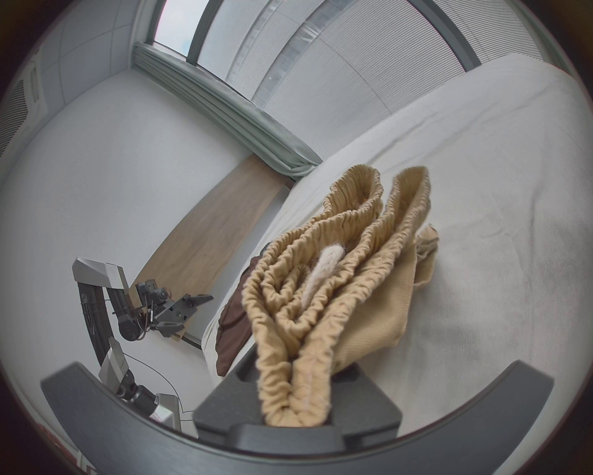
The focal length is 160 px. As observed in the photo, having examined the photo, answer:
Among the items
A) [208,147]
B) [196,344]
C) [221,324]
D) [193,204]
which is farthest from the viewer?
[208,147]

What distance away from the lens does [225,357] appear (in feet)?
1.32

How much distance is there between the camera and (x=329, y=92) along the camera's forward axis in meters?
0.83

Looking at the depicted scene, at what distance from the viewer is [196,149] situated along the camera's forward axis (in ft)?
3.38

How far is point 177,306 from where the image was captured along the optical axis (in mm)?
287

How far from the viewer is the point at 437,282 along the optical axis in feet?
0.53

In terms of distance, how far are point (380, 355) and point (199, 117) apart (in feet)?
5.98

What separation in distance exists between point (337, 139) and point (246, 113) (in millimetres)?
728

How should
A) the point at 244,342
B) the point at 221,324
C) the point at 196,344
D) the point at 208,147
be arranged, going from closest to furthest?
the point at 244,342
the point at 221,324
the point at 196,344
the point at 208,147

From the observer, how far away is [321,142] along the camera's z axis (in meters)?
1.15

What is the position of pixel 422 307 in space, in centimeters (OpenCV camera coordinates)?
(15.9, 8.7, 15.8)

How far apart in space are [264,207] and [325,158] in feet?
2.11

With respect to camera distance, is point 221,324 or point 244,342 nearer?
point 244,342

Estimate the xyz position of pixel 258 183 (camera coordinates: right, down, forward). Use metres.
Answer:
(-0.304, -0.436, 1.222)

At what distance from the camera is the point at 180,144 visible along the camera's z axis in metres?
0.96

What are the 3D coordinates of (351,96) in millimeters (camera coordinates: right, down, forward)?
(361, -931, 807)

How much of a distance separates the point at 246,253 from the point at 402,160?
965 millimetres

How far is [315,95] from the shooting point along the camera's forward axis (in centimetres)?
88.6

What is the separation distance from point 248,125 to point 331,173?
33.00 inches

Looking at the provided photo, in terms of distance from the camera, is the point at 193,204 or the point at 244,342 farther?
the point at 193,204

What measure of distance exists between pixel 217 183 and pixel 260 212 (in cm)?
38.7

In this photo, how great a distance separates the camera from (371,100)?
2.531 ft
